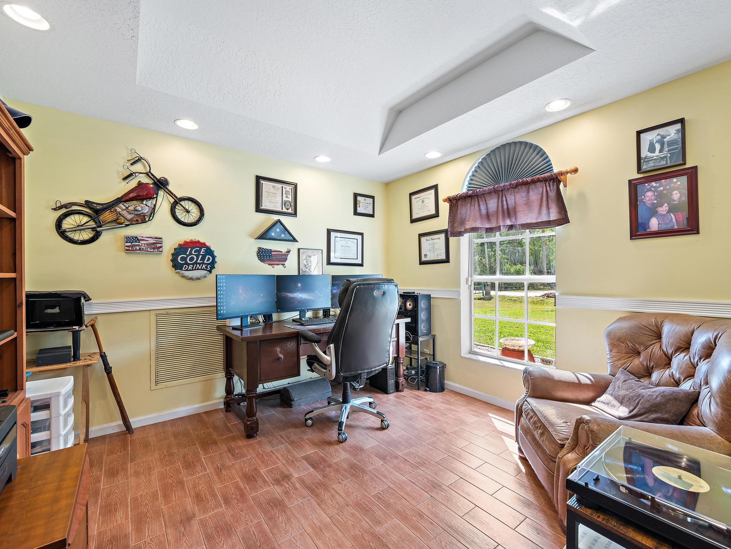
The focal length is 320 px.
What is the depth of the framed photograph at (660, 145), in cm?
206.7
